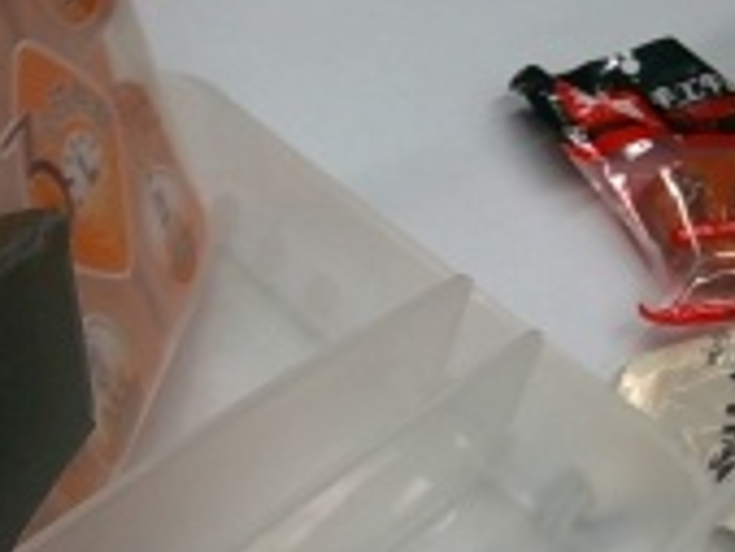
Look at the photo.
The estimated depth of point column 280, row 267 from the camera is 12.1 in.
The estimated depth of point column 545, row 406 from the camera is 9.5 in.
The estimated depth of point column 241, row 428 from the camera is 8.0 in.
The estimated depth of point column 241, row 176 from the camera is 12.1 in.
